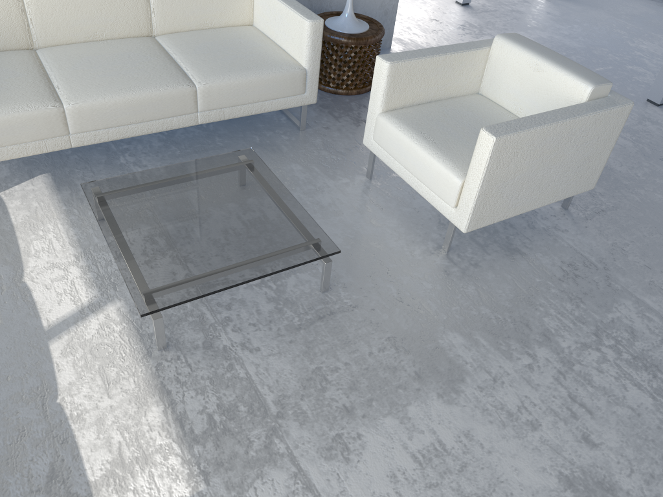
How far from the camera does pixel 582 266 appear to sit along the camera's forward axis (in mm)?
2457

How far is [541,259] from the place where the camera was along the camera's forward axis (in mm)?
2465

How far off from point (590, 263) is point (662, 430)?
0.81 meters

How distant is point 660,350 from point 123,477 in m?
1.89

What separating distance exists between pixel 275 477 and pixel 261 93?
1.84 metres

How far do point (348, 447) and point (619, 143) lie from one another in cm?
261

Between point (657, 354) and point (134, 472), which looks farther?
point (657, 354)

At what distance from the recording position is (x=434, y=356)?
2003 mm

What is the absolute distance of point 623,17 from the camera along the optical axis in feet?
17.2

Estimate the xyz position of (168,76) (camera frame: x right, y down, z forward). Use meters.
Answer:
(-0.74, -0.78, 2.61)

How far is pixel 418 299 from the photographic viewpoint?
87.0 inches

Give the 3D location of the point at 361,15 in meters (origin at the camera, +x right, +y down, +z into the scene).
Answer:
(0.19, -1.44, 3.55)

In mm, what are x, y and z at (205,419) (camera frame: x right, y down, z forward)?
(-379, 516, 1730)

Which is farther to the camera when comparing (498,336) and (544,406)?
(498,336)

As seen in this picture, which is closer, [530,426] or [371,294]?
[530,426]

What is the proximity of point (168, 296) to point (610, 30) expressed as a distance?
4687 mm

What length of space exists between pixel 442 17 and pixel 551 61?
2564 mm

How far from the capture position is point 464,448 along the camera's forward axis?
174 centimetres

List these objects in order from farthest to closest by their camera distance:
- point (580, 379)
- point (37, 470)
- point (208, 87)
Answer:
1. point (208, 87)
2. point (580, 379)
3. point (37, 470)

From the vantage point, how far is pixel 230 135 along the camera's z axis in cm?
299

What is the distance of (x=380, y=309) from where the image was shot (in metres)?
2.15

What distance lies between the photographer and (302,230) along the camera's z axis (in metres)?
2.16

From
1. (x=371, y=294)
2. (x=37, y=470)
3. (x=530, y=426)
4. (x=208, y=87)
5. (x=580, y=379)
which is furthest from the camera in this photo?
(x=208, y=87)
